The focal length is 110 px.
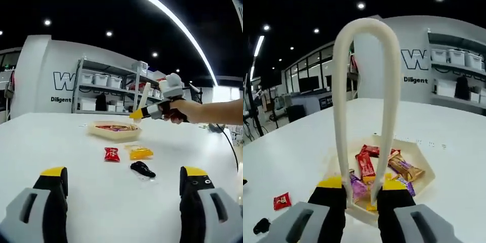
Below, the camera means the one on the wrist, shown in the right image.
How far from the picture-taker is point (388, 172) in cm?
21.3

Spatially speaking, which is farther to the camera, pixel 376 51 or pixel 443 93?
pixel 376 51

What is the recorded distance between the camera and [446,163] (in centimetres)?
21.3

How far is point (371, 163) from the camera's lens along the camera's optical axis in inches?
8.72

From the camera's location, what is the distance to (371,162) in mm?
224

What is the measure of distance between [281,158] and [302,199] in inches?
7.19

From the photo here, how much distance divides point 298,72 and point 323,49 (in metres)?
1.942

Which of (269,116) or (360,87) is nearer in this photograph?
(360,87)

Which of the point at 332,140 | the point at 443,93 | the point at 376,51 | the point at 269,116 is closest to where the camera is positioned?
the point at 332,140

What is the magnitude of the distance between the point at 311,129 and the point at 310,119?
5.75 inches

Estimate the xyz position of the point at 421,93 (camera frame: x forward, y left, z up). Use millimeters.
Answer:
(2196, -1237, 613)

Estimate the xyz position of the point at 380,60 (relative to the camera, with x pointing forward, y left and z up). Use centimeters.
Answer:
(214.3, -35.1, 130.0)

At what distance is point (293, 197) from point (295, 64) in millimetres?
6093

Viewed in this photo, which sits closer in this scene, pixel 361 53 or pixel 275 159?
pixel 275 159

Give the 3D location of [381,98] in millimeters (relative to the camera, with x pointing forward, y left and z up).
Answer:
(2460, -382, 511)

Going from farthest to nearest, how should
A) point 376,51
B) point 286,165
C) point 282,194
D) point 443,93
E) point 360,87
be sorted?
1. point 360,87
2. point 376,51
3. point 443,93
4. point 286,165
5. point 282,194

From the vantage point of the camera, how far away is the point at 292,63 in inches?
163.07

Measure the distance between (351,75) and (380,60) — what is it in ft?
2.448

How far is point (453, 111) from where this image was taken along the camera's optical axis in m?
0.587

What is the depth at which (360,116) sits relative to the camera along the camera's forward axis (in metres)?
0.573

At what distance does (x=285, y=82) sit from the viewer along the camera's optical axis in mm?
4531

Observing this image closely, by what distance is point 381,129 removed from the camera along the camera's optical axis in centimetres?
41.7

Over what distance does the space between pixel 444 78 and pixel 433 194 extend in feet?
8.141
